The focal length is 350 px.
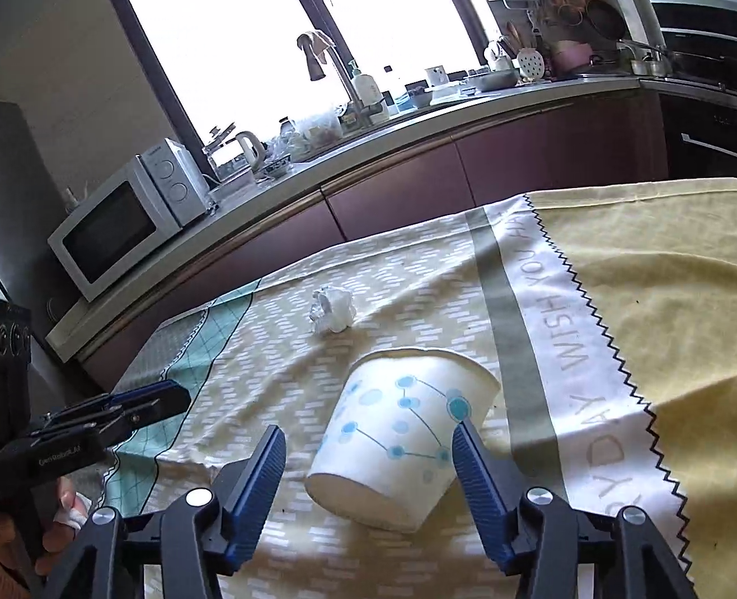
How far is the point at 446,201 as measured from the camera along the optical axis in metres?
0.793

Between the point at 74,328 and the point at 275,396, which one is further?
the point at 74,328

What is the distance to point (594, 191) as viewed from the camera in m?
0.313

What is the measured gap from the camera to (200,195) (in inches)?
31.52

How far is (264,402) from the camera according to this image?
0.800 ft

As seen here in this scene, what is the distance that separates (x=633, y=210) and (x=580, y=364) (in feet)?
0.720

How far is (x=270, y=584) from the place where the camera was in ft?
0.404

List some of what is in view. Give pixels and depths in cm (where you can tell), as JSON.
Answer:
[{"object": "white microwave", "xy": [125, 221], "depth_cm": 71.8}, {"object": "long countertop", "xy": [414, 130], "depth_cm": 70.7}, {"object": "sink faucet", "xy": [313, 59], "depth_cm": 83.9}, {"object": "bright window", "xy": [264, 31]}, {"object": "electric kettle", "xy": [245, 151], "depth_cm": 101.8}]

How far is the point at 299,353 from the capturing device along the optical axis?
0.276 m

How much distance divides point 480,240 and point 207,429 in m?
0.296

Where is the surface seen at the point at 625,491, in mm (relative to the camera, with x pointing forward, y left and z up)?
(96, -108, -74)

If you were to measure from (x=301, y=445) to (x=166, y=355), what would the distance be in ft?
1.020

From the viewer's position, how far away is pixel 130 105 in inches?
33.81

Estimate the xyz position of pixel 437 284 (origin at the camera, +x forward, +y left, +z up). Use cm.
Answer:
(27.1, -5.5, 1.2)

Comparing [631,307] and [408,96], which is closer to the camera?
[631,307]

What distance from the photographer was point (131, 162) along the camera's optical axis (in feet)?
2.145

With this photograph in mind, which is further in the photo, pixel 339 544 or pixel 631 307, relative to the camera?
pixel 631 307

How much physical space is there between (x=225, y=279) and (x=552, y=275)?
0.636 m
